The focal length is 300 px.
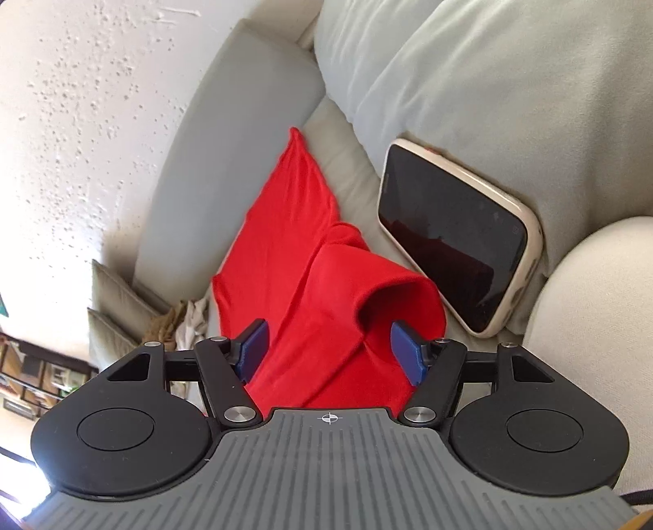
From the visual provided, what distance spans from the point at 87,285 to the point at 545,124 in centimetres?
148.8

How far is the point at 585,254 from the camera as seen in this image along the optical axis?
0.098 meters

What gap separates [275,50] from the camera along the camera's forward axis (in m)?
0.489

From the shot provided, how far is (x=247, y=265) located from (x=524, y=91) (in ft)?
1.732

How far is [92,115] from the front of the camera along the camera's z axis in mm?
569

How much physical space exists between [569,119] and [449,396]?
12.5 cm

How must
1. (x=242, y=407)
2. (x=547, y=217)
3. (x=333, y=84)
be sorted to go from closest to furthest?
(x=242, y=407), (x=547, y=217), (x=333, y=84)

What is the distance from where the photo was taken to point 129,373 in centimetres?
7.1

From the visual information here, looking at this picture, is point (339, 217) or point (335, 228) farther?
point (339, 217)

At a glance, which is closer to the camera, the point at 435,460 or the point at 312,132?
the point at 435,460

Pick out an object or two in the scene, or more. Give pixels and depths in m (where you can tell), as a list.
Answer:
- white textured wall [81, 122]
- phone [457, 241]: 0.179 m

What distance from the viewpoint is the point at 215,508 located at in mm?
32

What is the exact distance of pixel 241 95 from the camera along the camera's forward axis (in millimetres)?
543

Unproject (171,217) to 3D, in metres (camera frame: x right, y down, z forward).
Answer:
(-0.444, -0.117, 0.742)

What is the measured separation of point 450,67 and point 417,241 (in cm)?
12.8

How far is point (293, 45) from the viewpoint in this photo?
506 mm

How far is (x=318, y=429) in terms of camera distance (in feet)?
0.178

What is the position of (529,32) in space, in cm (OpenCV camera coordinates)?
(10.0, -11.7, 9.8)
